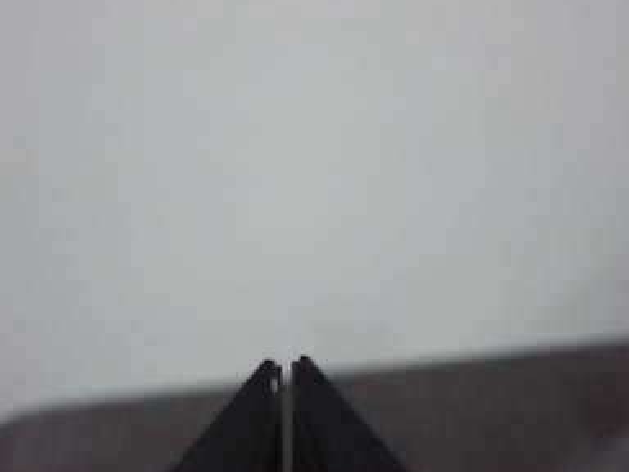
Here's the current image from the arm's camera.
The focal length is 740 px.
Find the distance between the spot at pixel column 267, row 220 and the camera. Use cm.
77.2 cm
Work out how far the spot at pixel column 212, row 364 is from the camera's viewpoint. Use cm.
81.1 cm
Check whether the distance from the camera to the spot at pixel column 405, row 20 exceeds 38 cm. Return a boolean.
true
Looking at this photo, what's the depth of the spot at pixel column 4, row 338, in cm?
79.1 cm
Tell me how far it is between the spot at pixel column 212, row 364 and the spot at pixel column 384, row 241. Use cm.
22.9 cm
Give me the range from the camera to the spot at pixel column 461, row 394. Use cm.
75.8 cm
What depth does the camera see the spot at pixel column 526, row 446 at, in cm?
66.9 cm
